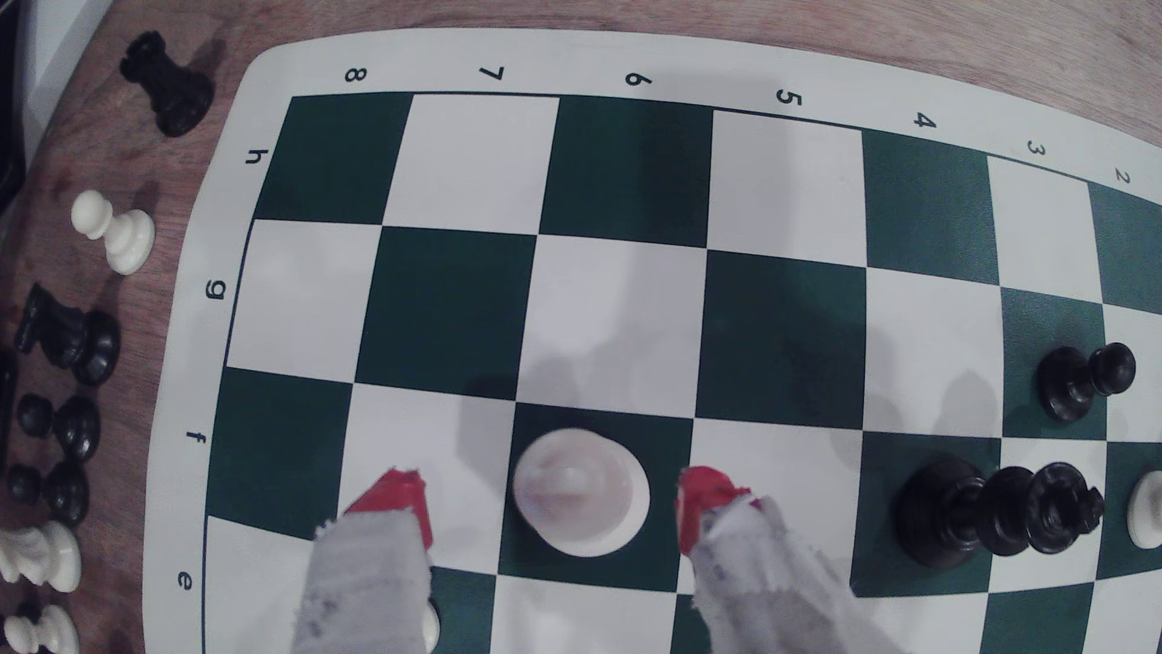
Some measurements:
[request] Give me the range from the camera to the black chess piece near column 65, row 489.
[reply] 14.3 cm
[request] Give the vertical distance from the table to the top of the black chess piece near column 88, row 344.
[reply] 3.5 cm
